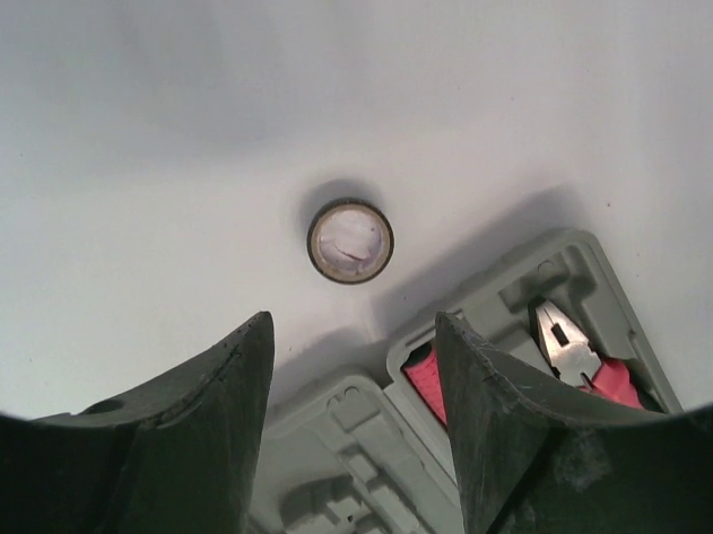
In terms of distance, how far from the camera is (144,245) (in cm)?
21.8

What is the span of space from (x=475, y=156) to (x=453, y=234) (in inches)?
1.60

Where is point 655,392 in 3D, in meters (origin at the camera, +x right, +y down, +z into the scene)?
(0.167, 0.070, 0.241)

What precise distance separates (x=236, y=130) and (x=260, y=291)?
0.265 ft

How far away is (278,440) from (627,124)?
0.253m

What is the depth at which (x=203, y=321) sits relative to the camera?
0.761 feet

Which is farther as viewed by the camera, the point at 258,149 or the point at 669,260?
the point at 669,260

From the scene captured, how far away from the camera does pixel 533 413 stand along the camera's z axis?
0.067 metres

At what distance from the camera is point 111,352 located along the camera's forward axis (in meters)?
0.233

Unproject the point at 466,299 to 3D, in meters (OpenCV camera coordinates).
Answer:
(0.056, 0.017, 0.223)

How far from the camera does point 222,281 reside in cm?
22.7

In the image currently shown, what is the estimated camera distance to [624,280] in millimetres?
246

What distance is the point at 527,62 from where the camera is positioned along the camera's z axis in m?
0.209

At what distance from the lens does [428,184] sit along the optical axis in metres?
0.222

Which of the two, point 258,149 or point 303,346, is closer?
point 258,149

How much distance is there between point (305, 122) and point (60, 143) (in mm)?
113

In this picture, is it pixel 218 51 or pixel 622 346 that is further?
pixel 622 346

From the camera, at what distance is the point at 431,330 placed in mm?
219

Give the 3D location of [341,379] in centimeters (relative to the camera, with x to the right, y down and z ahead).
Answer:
(-0.7, 5.7, 22.3)

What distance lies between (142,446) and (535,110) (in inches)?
8.66

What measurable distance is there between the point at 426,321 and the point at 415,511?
13.2 cm
